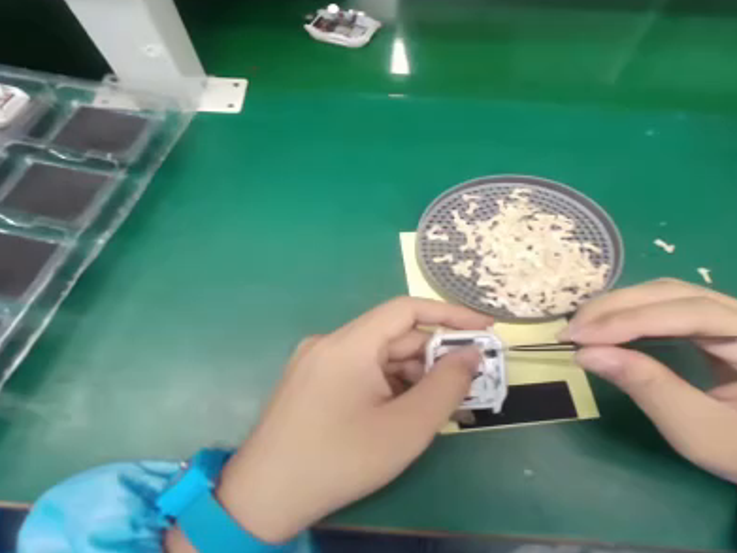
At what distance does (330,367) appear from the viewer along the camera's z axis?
9.92 inches

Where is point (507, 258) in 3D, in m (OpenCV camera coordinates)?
(0.080, -0.015, 0.332)

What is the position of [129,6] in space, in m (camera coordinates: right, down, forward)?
(-0.121, -0.182, 0.282)

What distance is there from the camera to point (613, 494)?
301 mm

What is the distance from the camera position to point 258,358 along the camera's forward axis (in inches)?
12.76

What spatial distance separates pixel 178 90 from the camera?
348 millimetres

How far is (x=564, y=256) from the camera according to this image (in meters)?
0.33

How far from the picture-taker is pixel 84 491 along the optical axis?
271mm

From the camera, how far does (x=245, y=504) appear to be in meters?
0.24

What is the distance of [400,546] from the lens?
0.45m

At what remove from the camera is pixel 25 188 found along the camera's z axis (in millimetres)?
337
